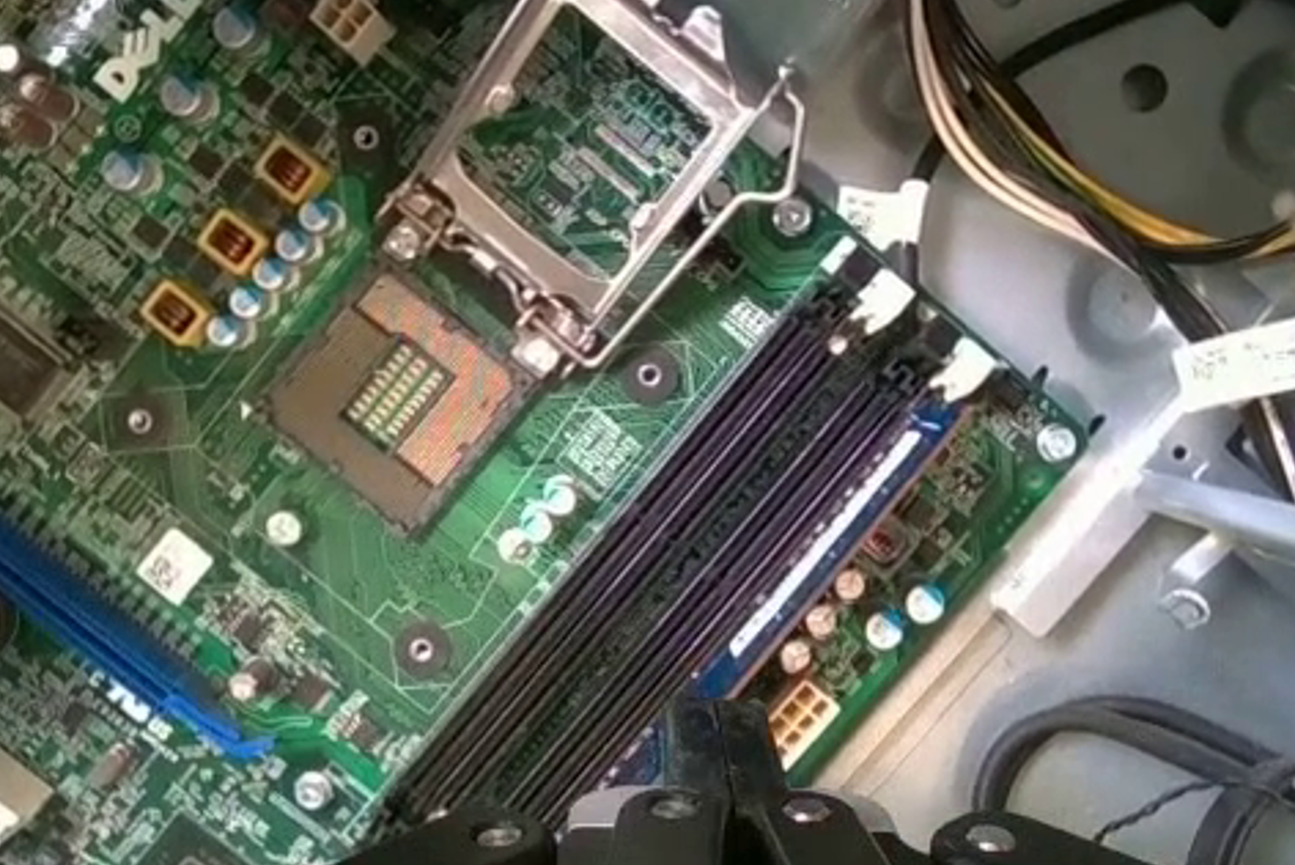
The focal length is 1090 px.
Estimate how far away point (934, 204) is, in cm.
22.8
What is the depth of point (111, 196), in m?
0.218
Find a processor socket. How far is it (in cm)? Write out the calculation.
Pixel: (421, 363)
Endpoints: (321, 337), (477, 463)
Size in the image = sqrt((477 - 321)^2 + (463 - 337)^2) = 201 px
Physical size: about 4.0 cm
Depth = focal length * physical size / size in the image = 1090 * 4.0 / 201 = 21.7 cm
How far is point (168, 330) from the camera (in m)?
0.214
